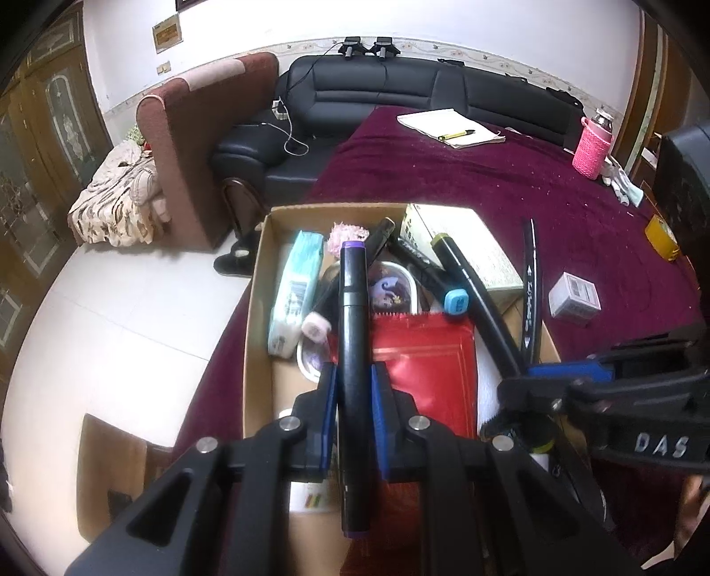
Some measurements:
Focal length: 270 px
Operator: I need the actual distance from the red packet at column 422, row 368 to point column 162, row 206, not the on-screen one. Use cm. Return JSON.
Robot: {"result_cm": 144.6}
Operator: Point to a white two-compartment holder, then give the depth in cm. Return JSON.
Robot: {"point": null, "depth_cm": null}
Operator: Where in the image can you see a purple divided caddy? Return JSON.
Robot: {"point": null}
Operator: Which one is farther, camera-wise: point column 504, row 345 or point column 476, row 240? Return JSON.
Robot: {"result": "point column 476, row 240"}
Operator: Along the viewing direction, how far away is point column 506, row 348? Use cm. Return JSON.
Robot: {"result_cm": 12.9}
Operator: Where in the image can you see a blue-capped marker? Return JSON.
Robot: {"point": [455, 301]}
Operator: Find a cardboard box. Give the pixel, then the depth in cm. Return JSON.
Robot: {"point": [260, 284], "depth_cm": 19.1}
